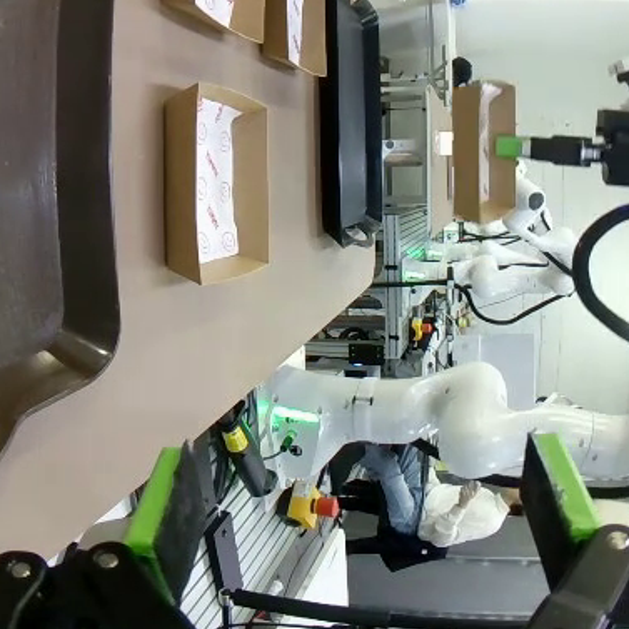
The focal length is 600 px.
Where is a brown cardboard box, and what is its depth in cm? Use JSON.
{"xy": [249, 125], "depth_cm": 52.3}
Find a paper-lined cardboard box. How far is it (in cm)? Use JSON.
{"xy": [286, 50], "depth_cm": 58.5}
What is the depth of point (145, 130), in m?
0.39
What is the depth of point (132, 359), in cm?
37.5
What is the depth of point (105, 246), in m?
0.31
